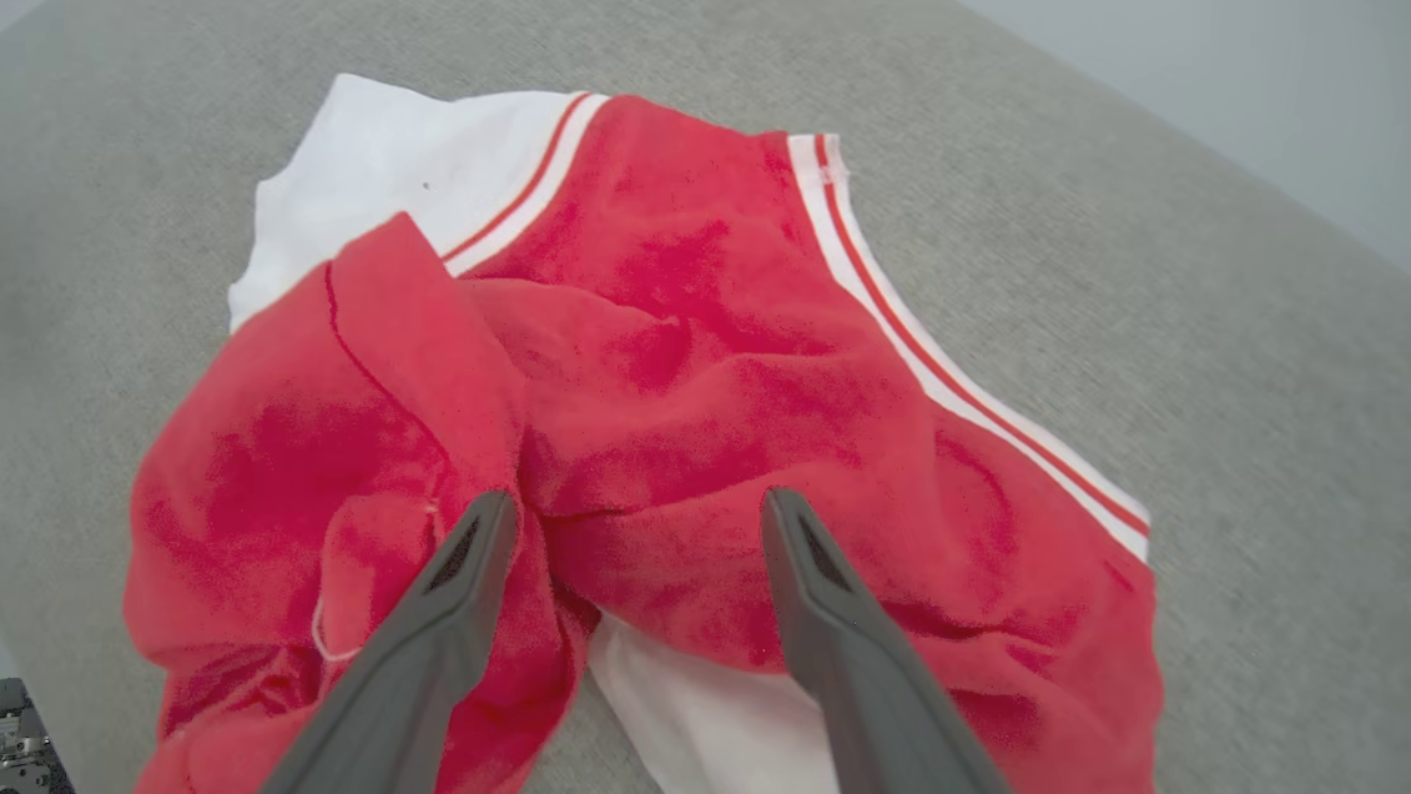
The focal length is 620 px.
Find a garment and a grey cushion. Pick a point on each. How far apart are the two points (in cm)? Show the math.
Garment: at (570, 312), depth ≈ 18.2 cm
Grey cushion: at (1130, 287), depth ≈ 21.4 cm
Gap across the image ≈ 19.6 cm
Depth gap = 21.4 − 18.2 = 3.2 cm
Total distance = √(gap across the image² + depth gap²) = √(19.6² + 3.2²) = 19.9 cm
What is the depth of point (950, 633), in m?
0.148
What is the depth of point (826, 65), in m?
0.263
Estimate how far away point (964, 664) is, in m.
0.142
